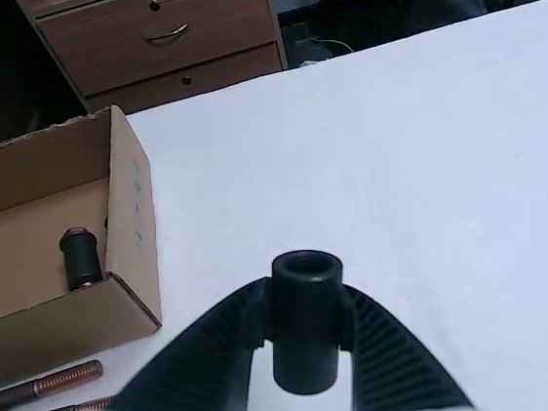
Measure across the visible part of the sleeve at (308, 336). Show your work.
Physical span ≈ 4.2 cm
Opposite edges: (306, 395), (311, 250)
Span in the image = √((311 − 306)² + (395 − 250)²) = 145 px
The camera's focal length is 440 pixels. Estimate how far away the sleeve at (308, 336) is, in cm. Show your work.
Distance = focal length × physical span ÷ span in the image = 440 × 4.2 ÷ 145 = 12.7 cm
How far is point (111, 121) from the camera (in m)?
0.268
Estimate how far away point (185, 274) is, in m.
0.247
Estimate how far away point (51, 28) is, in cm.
78.9
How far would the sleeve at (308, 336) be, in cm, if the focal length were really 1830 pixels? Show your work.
Distance = focal length × physical span ÷ span in the image = 1830 × 4.2 ÷ 145 = 53.0 cm
